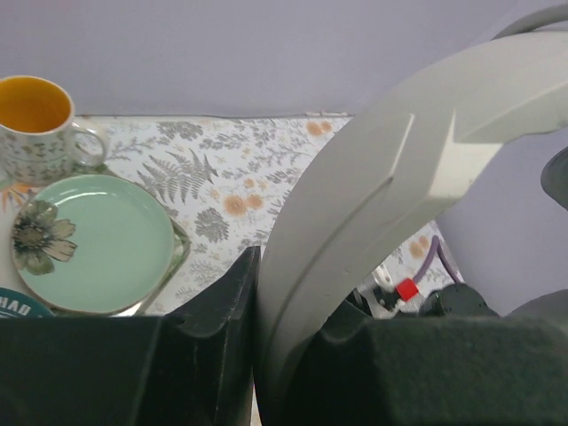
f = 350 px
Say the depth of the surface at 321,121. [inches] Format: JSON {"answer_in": 31.9}
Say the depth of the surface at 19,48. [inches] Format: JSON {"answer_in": 17.2}
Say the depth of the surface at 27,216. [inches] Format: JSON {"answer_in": 17.3}
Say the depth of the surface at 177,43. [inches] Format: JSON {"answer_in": 20.1}
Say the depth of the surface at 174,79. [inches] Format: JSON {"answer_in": 22.6}
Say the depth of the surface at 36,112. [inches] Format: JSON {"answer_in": 17.4}
